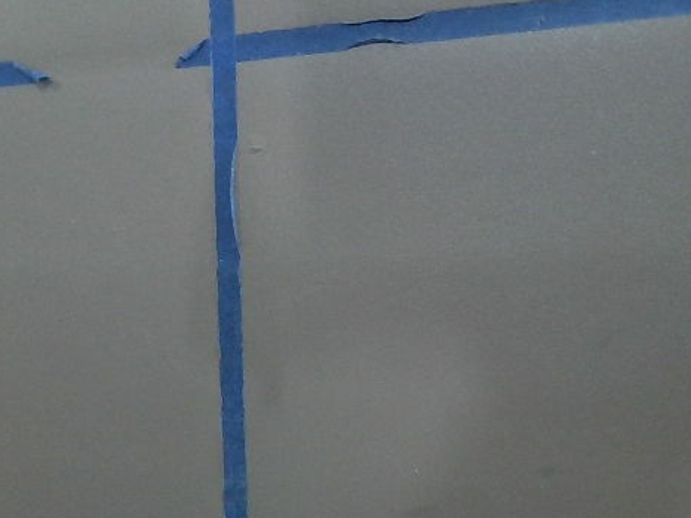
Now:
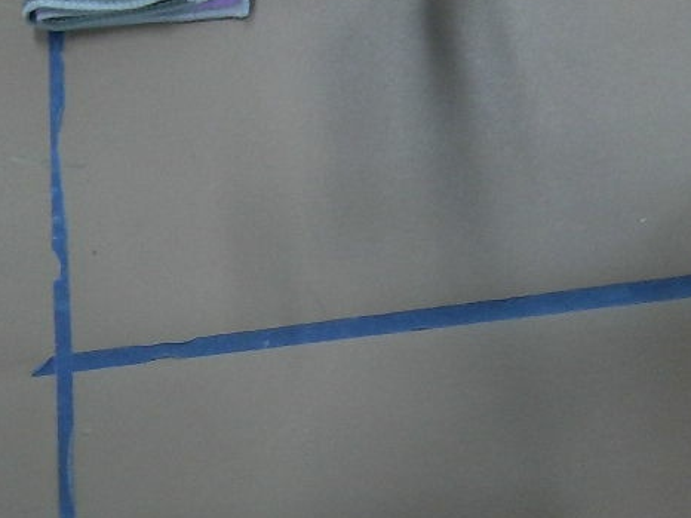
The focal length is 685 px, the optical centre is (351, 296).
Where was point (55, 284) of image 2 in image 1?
out of view
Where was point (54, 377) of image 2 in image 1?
[208, 69]
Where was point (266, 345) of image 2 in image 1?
[536, 24]
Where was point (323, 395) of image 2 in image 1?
[624, 101]
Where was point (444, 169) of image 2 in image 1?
out of view
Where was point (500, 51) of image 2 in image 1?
out of view
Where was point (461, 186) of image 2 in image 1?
out of view
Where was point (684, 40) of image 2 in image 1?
out of view
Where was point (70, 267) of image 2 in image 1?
out of view
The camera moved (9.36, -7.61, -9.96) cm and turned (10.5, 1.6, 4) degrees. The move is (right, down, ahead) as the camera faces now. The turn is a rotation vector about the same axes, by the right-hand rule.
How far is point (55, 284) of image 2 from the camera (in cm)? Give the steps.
In image 1: out of view, so can't triangulate
Depth ~ 37.4 cm
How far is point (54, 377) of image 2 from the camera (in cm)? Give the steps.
In image 1: (208, 69)
Lens distortion: small
With the camera's turn undone = (208, 69) rotated by (-10.5, -1.6, -4) degrees = (183, 211)
Parallax in y = 211 - 377 = -166 px
Pixels from centre = 211 - 296 = -85 px
Depth = (focal length * move down - pixels from centre * move ahead) / parallax = (685 * (-7.61) - (-85) * (-9.96)) / (-166) = (-5212.85 - 846.6) / (-166) = -6059.45 / (-166) = 36.5 cm
